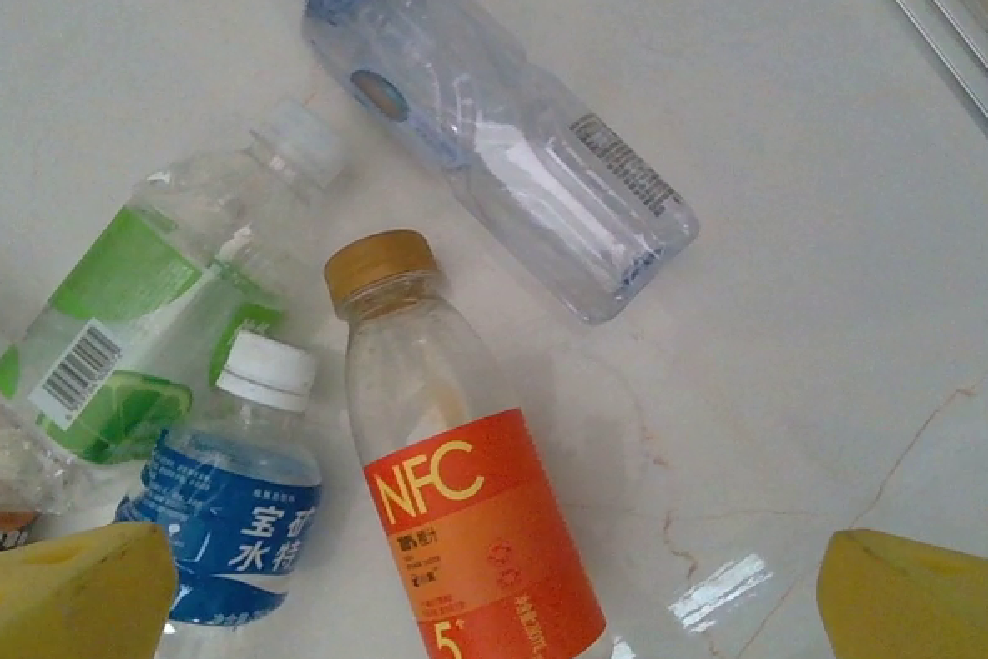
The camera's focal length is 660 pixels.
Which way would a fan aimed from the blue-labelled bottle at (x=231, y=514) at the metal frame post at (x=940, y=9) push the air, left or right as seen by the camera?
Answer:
Right.
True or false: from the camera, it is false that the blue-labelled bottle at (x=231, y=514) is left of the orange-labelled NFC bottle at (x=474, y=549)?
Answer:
False.
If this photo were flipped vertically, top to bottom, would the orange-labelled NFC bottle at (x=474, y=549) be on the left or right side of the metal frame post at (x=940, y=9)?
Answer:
Left.
